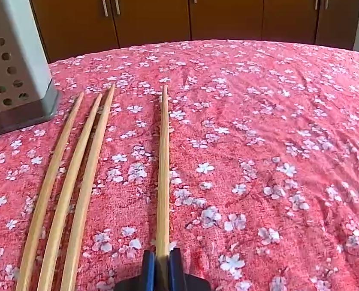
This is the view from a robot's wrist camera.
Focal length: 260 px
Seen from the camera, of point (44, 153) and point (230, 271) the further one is point (44, 153).
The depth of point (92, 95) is 25.2 cm.
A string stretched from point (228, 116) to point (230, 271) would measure 13.0 cm.
